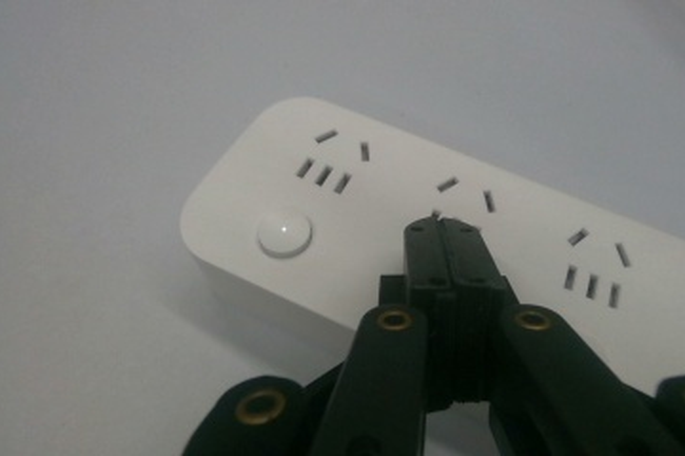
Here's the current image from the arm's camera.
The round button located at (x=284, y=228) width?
1.5 centimeters.

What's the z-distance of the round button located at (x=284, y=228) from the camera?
11.6 centimeters.

